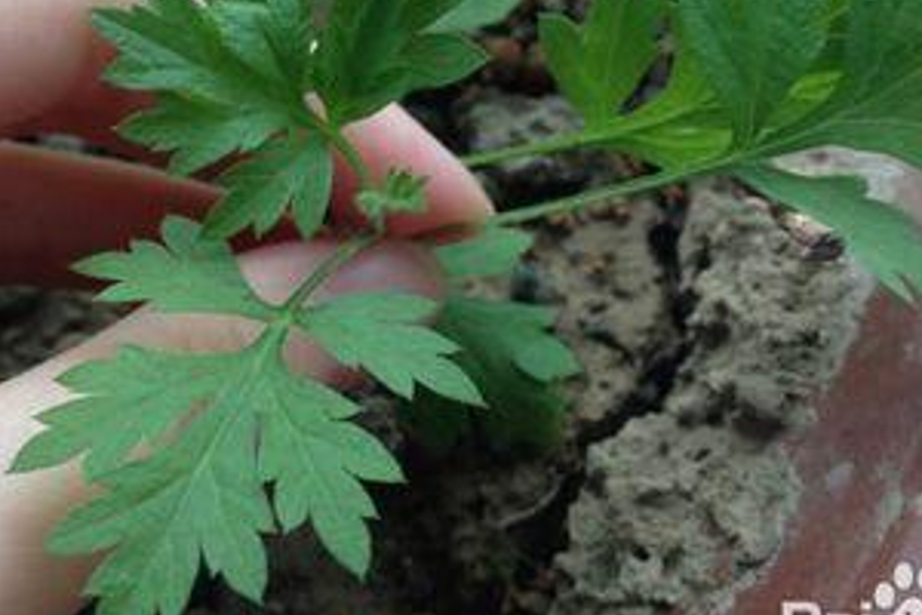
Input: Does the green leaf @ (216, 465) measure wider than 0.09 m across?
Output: nope
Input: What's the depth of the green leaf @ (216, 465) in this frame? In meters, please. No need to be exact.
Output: ~0.23 m
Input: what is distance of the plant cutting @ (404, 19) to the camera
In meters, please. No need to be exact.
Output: ~0.25 m
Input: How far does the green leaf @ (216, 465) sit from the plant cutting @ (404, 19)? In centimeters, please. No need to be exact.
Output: ~5 cm
